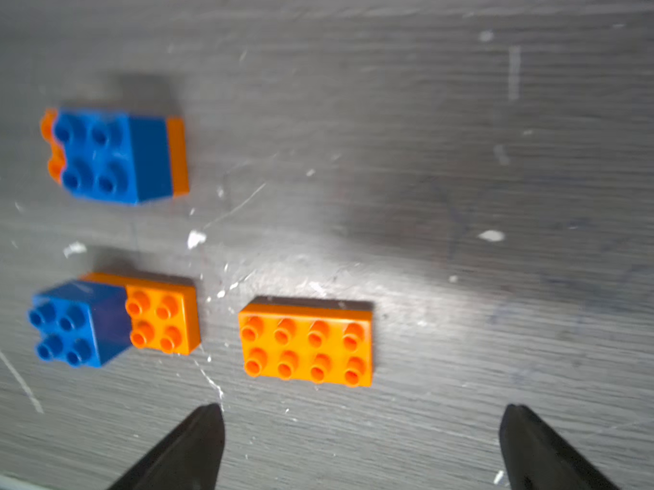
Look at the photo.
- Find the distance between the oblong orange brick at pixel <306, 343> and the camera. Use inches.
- About 5.7 inches.
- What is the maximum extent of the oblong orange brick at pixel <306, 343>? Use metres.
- About 0.061 metres.
